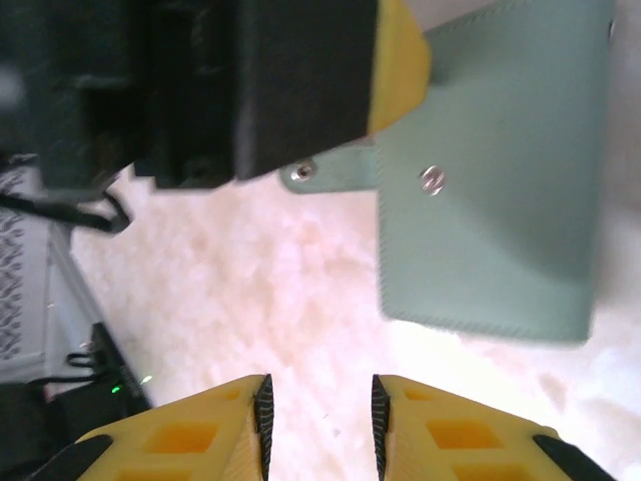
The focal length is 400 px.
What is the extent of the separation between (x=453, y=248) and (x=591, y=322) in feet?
0.154

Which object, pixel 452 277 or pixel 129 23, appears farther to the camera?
pixel 452 277

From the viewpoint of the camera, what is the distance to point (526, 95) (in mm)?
117

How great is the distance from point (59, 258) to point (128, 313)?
24.2 centimetres

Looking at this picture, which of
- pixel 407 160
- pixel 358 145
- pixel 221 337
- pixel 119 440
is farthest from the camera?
pixel 221 337

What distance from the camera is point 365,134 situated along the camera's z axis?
0.102 meters

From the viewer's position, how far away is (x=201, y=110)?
0.093m

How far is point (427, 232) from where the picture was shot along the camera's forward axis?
143mm

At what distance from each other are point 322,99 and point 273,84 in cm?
1.2

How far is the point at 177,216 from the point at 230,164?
9.26 inches

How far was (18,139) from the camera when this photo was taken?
9.4 cm

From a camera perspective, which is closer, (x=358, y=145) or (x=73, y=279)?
(x=358, y=145)

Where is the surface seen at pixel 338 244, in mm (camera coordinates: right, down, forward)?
(9, 0, 205)

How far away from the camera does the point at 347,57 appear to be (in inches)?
3.63

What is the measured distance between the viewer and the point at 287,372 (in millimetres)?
243

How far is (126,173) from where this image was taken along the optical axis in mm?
375

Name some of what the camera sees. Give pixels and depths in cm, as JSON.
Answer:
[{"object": "card holder", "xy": [491, 200], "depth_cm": 12.7}]

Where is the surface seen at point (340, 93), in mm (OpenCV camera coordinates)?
(5, -37, 95)
